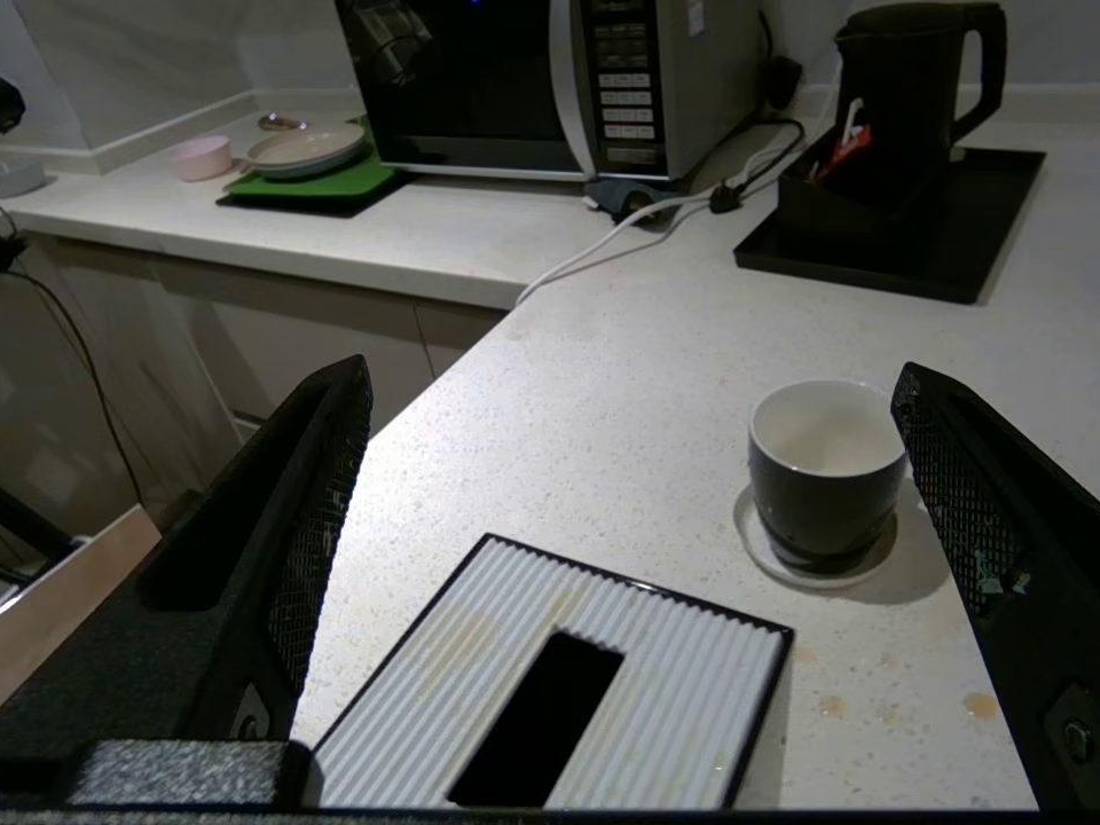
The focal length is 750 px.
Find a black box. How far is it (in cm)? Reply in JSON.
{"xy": [583, 698], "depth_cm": 25.6}
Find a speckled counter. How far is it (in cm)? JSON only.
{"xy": [639, 378], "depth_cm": 66.1}
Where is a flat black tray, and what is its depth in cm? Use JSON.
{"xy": [973, 228], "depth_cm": 77.9}
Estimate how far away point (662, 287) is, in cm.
78.2
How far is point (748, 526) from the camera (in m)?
0.506
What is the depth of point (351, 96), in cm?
155.9
